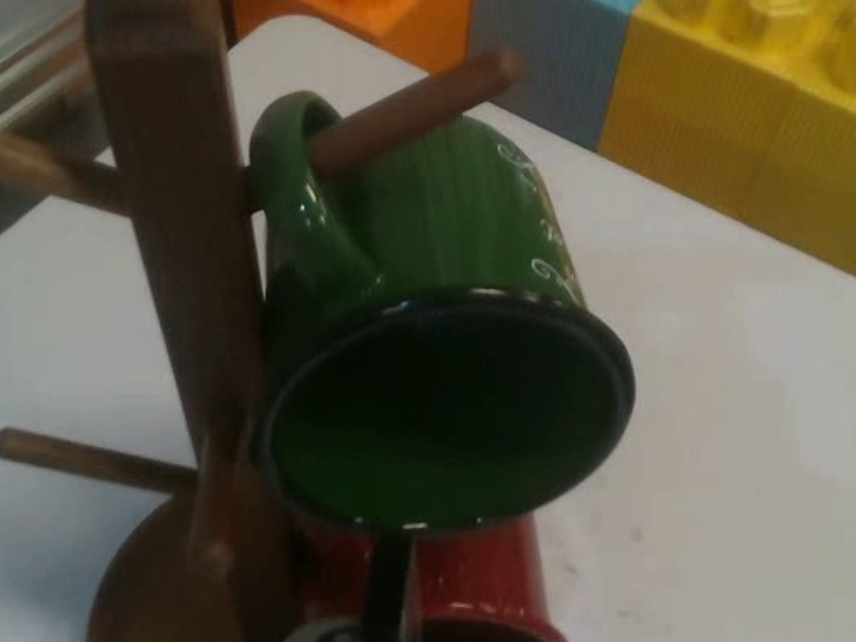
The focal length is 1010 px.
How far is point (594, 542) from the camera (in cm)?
47.7
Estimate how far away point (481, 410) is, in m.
0.289
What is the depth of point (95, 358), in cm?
50.9
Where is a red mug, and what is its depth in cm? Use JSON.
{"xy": [464, 578], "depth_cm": 32.1}
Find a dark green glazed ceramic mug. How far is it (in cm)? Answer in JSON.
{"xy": [449, 389], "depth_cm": 29.5}
